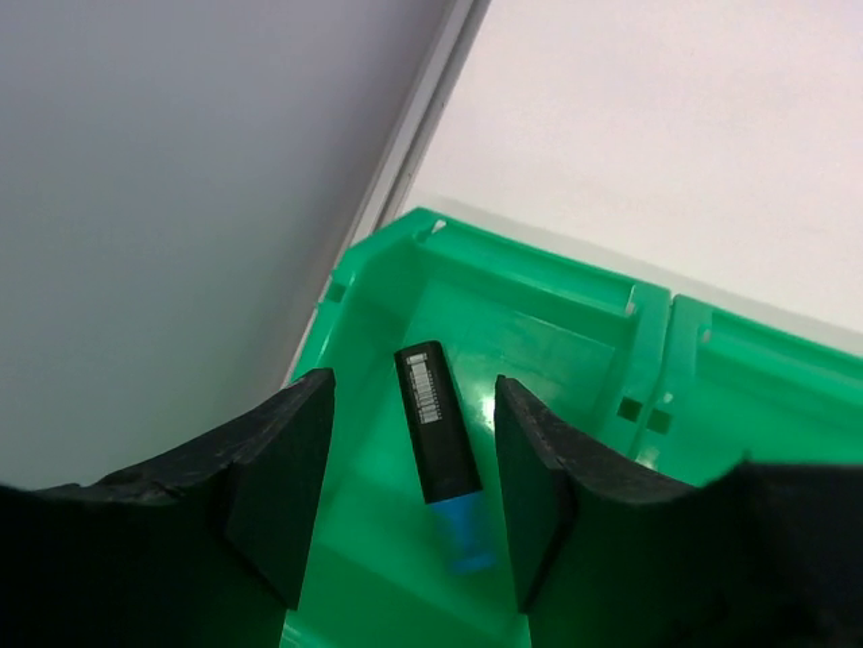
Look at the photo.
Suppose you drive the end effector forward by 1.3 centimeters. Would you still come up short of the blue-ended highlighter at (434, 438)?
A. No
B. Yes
B.
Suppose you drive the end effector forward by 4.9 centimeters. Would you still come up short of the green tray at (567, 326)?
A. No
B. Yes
B.
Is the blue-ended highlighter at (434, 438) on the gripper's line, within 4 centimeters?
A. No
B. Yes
A.
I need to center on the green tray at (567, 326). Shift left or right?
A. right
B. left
A.
